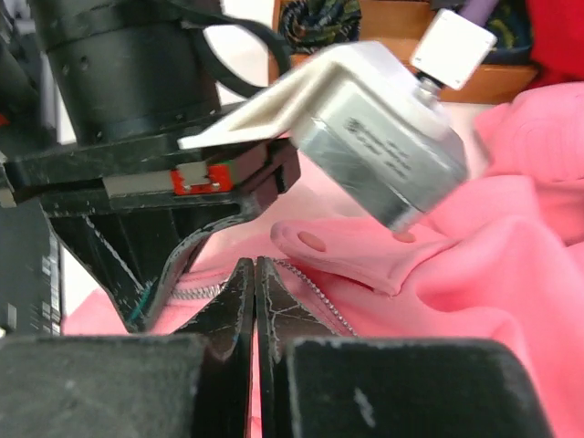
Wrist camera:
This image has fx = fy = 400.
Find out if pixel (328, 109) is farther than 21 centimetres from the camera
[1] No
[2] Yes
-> 1
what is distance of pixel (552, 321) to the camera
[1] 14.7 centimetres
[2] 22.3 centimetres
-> 2
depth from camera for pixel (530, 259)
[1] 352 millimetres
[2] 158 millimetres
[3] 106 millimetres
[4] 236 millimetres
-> 4
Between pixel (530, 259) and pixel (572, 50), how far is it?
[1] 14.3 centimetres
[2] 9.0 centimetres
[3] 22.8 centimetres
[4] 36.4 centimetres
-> 3
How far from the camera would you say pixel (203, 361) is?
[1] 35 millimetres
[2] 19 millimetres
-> 1
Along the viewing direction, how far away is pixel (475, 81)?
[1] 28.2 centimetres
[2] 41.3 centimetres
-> 2
